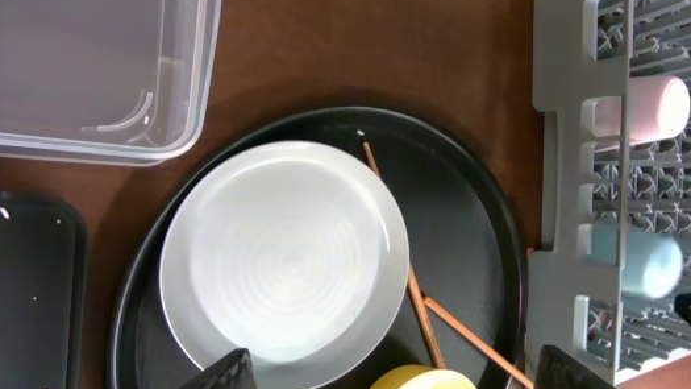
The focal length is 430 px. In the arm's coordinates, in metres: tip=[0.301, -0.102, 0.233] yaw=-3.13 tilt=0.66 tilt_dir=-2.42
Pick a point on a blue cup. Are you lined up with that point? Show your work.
Blue cup: at (640, 260)
Where the gripper would land if lowered straight down: (224, 251)
Error right in the picture: about 0.359 m
Error up in the picture: about -0.019 m
Picture right, in the arm's axes = (cos(yaw), sin(yaw)) = (cos(-3.13), sin(-3.13)) = (-1.000, -0.012)
Picture up, in the arm's axes = (-sin(yaw), cos(yaw)) = (0.012, -1.000)
Move = error right * picture right + error up * picture up = 0.359 * (-1.000, -0.012) + (-0.019) * (0.012, -1.000) = (-0.359, 0.015) m
Target = tip + move = (0.301, -0.102) + (-0.359, 0.015) = (-0.058, -0.087) m
Distance to move = sqrt((-0.359)^2 + 0.015^2) = 0.359 m
Lined up (within 0.02 m)? 0.359 >= 0.02, so no
